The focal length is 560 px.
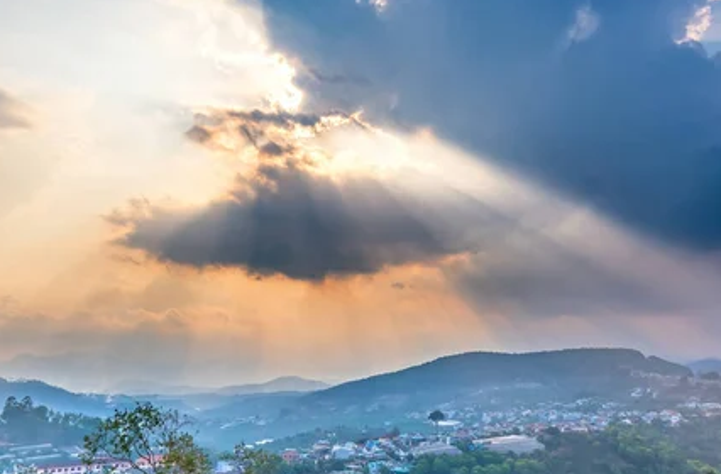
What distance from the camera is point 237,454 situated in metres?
47.8

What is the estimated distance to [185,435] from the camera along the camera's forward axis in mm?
44221

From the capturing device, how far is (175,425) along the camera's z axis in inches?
1854

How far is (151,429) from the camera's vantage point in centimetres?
4437

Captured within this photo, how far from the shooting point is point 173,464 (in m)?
41.4

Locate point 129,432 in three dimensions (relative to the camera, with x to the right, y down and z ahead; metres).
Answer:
(-17.42, 14.83, 42.55)

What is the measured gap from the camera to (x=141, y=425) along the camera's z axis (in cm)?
4320

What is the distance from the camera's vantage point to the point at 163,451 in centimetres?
4448

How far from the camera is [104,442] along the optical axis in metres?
45.4

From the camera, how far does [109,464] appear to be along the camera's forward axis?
49.8 metres
